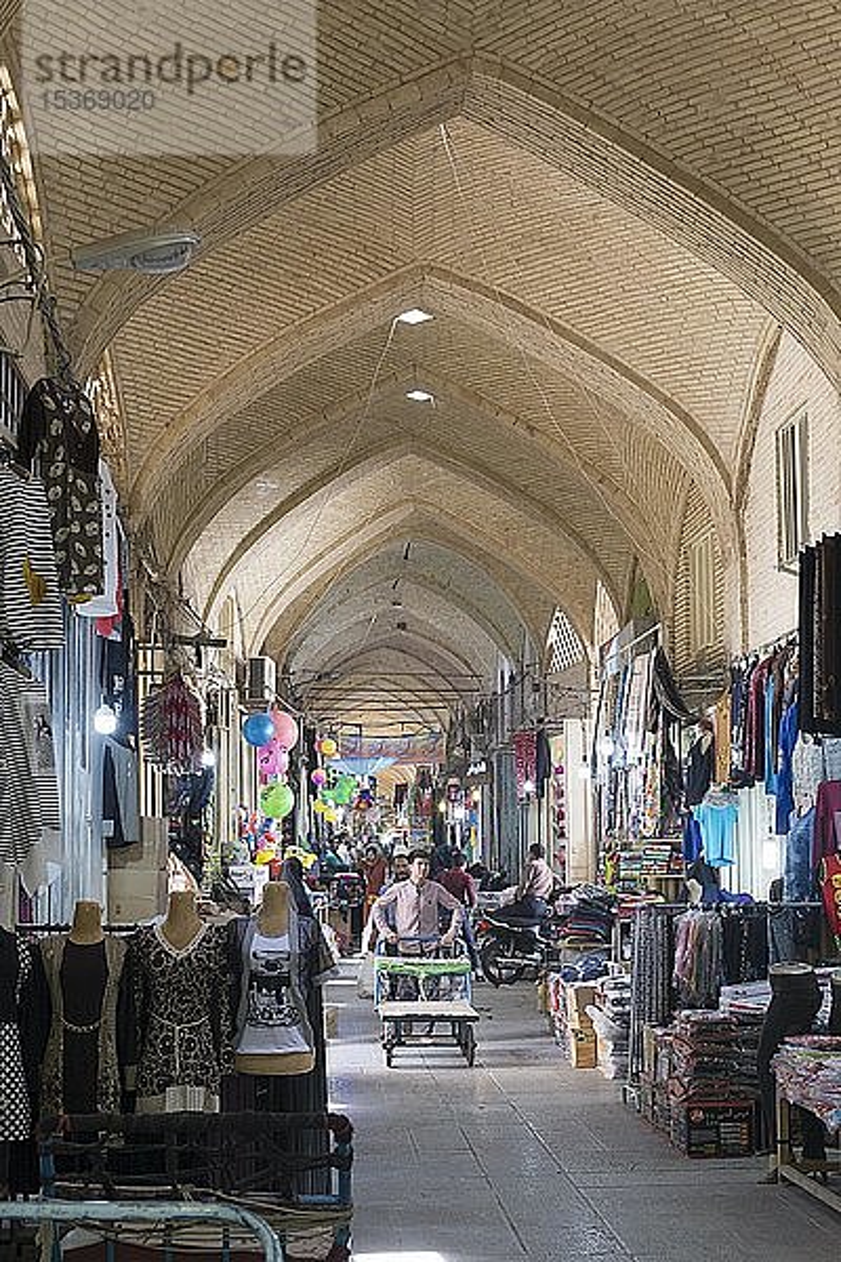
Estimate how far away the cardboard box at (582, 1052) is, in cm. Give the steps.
Edges: (582, 1031), (582, 1069)
Physical span: about 23.7 cm
Span in pixels = 1069 - 1031 = 38 px
Focal length: about 2020 px
Depth = focal length * physical span / span in pixels = 2020 * 23.7 / 38 = 1259.8 cm
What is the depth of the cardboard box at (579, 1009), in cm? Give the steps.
Edges: (581, 983), (579, 1029)
Physical span: about 28.8 cm
Span in pixels = sqrt((581 - 579)^2 + (1029 - 983)^2) = 46 px
Depth = focal length * physical span / span in pixels = 2020 * 28.8 / 46 = 1264.7 cm
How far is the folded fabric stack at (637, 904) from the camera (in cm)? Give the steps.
Edges: (616, 908), (664, 903)
Physical span: about 34.6 cm
Span in pixels = sqrt((664 - 616)^2 + (908 - 903)^2) = 48 px
Depth = focal length * physical span / span in pixels = 2020 * 34.6 / 48 = 1456.1 cm
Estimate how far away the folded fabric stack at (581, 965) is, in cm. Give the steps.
Edges: (558, 973), (609, 964)
Physical span: about 34.1 cm
Span in pixels = sqrt((609 - 558)^2 + (973 - 964)^2) = 52 px
Depth = focal length * physical span / span in pixels = 2020 * 34.1 / 52 = 1324.7 cm
